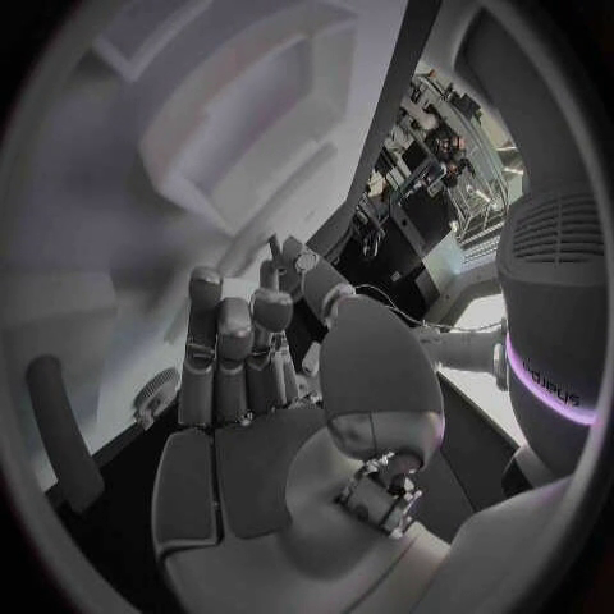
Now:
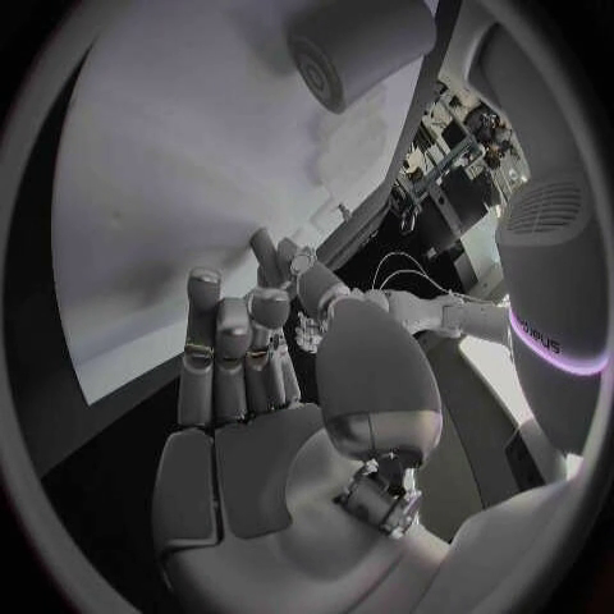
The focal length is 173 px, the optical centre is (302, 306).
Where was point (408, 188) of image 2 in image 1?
[370, 212]
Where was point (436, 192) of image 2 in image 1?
[399, 214]
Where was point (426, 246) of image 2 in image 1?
[390, 270]
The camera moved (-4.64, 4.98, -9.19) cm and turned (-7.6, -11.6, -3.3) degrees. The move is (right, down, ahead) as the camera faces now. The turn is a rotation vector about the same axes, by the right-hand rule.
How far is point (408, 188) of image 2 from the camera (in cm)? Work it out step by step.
Same point in image 1: (370, 212)
Lens distortion: too large to triangulate
Depth by eye ≈ 80.6 cm
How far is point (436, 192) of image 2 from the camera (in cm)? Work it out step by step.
Same point in image 1: (399, 214)
Lens distortion: too large to triangulate
Depth by eye ≈ 83.4 cm
